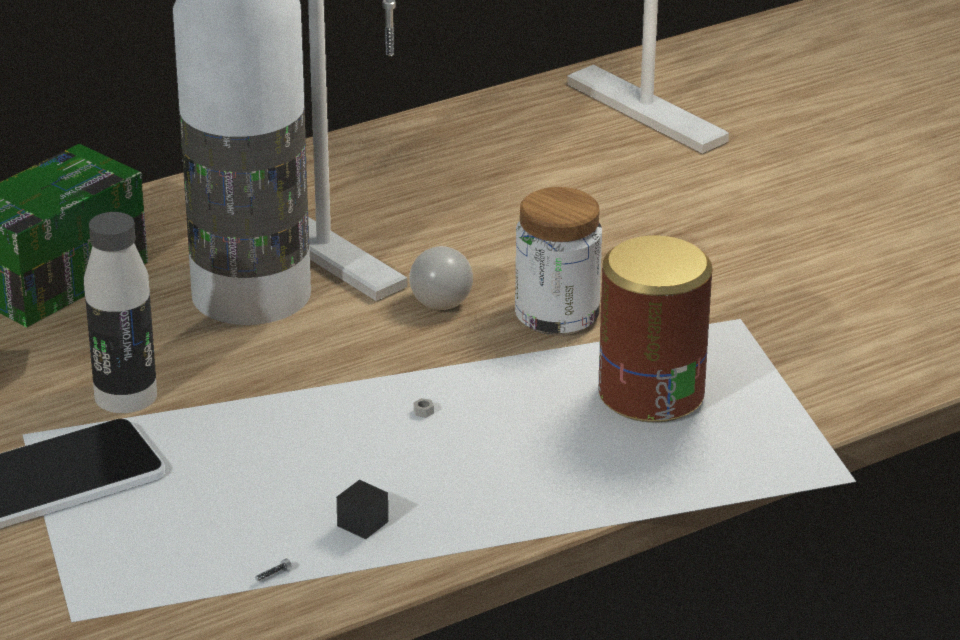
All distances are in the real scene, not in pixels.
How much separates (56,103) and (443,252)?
181.9 cm

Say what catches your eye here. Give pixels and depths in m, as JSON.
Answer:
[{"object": "can", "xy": [654, 328], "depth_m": 1.740}, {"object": "box", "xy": [59, 228], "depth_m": 1.874}]

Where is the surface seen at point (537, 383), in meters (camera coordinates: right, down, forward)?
(0.040, 0.045, 1.826)

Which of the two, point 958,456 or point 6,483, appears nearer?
point 6,483

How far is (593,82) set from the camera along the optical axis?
2.188m

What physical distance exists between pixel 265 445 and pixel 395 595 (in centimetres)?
18.5

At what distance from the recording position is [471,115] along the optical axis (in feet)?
7.095

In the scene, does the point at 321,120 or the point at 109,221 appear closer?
the point at 109,221

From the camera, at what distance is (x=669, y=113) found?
7.026 ft

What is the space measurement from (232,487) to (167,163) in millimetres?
1783

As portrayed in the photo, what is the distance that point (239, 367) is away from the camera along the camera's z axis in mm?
1843

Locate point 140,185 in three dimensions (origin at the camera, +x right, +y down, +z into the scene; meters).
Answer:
(-0.251, -0.099, 1.924)

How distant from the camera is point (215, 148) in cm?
181.5

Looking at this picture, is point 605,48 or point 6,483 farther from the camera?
point 605,48

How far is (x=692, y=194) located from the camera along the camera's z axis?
2.053m

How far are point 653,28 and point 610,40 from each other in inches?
65.46

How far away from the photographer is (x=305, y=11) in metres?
3.847

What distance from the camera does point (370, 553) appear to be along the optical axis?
5.453ft
